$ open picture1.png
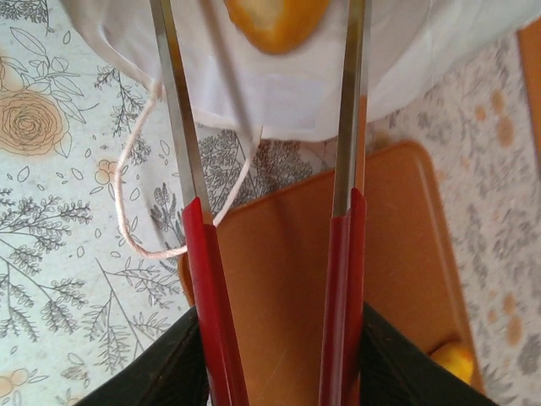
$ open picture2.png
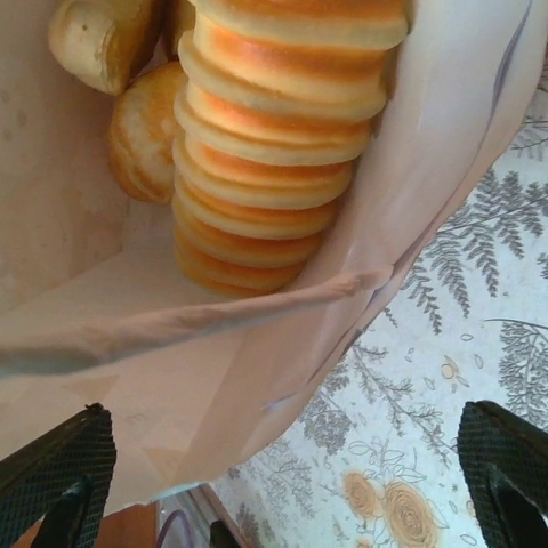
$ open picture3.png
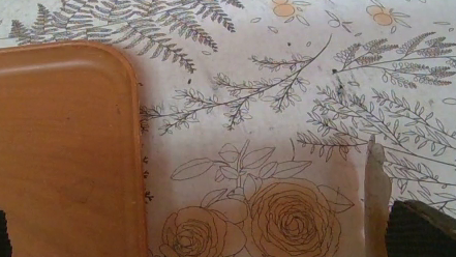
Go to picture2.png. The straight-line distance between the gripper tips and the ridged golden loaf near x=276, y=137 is 7.9 cm.
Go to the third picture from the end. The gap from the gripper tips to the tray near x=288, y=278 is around 17.8 cm.
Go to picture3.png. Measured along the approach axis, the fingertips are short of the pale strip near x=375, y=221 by 5.0 cm.
